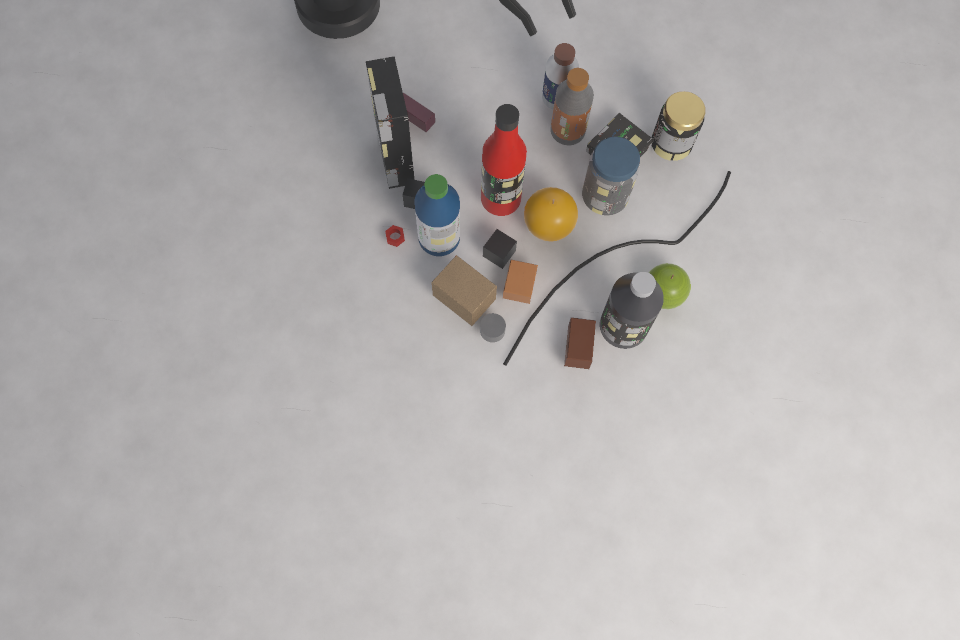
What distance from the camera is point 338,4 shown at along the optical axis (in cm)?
148.9

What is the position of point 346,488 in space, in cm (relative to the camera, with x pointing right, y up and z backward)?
(-17.7, -22.4, -128.9)

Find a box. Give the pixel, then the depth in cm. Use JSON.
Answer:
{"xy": [391, 120], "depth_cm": 126.5}

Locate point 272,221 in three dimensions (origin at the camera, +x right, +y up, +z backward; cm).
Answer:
(-30.4, 14.4, -141.9)

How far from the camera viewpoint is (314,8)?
150.4cm

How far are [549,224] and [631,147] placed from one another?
0.154 metres

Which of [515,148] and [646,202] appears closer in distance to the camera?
[515,148]

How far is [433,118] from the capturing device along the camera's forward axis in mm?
1461

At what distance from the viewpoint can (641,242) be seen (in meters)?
1.411

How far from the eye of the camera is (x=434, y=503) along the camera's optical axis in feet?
4.214

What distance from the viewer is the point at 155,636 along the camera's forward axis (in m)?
1.223

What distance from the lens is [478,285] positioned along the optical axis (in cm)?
133.4

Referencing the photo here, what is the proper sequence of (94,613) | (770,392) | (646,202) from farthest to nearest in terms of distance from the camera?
(646,202) → (770,392) → (94,613)

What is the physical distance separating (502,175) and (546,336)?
0.234m

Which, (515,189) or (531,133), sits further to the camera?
(531,133)

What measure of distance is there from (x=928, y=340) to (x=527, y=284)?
22.58 inches

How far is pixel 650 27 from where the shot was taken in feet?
5.063

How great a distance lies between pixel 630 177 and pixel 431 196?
0.923ft
